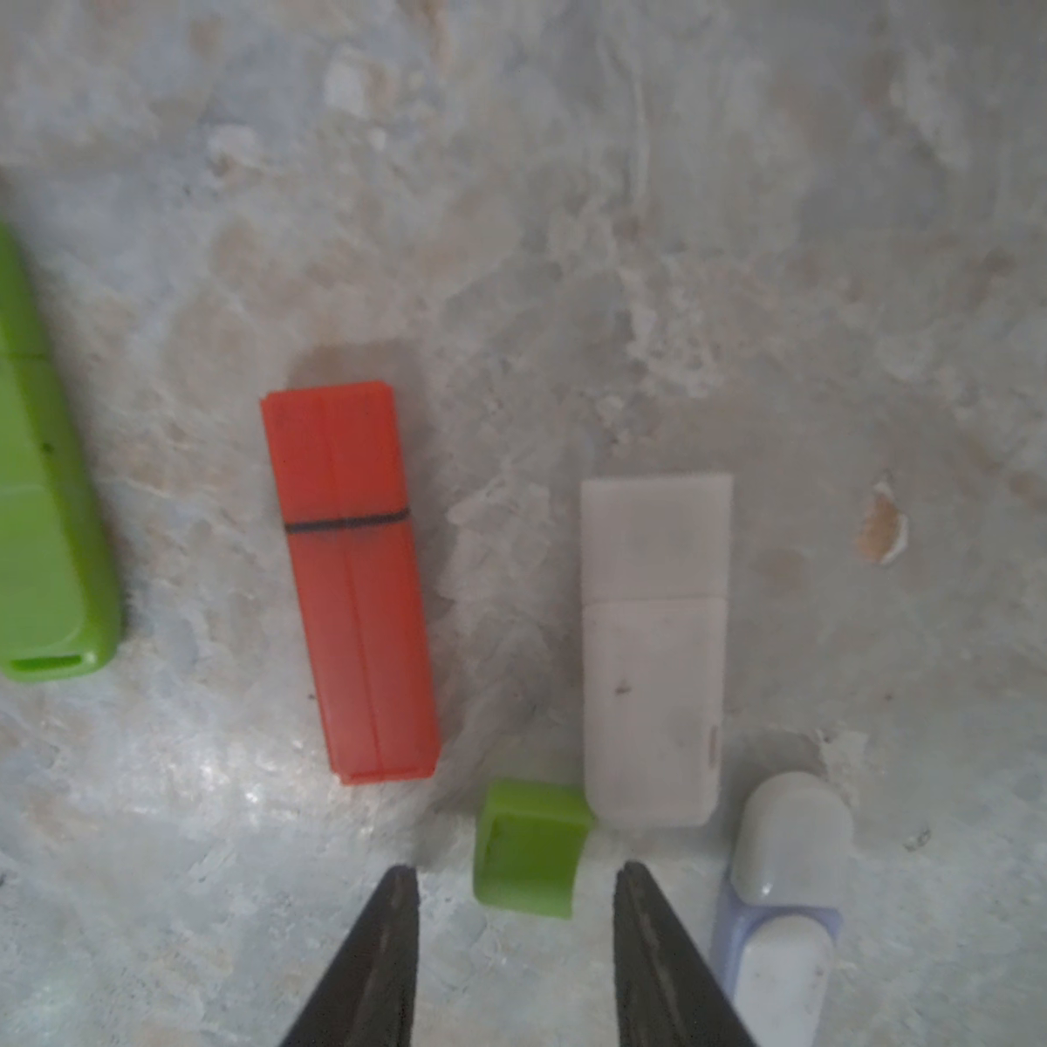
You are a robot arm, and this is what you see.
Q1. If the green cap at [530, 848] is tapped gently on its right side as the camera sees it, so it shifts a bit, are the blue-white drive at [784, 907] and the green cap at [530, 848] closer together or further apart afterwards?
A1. further apart

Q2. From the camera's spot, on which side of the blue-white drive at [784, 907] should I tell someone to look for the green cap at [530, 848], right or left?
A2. left

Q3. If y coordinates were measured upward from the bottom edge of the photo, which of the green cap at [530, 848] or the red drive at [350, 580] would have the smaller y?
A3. the green cap

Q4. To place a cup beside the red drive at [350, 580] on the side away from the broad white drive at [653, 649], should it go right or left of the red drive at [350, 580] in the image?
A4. left

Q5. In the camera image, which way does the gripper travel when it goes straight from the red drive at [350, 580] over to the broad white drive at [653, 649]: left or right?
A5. right

